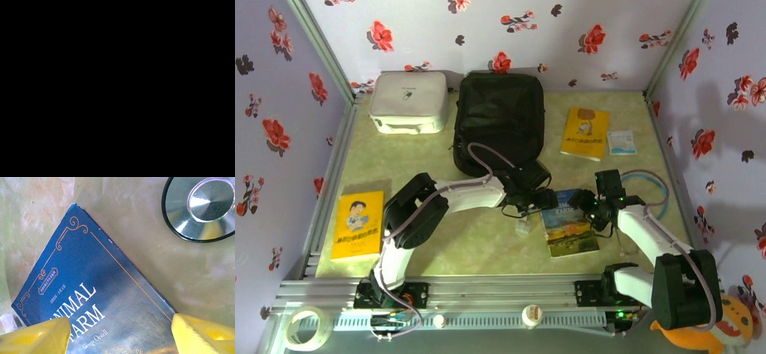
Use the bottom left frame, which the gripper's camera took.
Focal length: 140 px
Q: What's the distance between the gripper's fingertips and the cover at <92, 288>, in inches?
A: 1.3
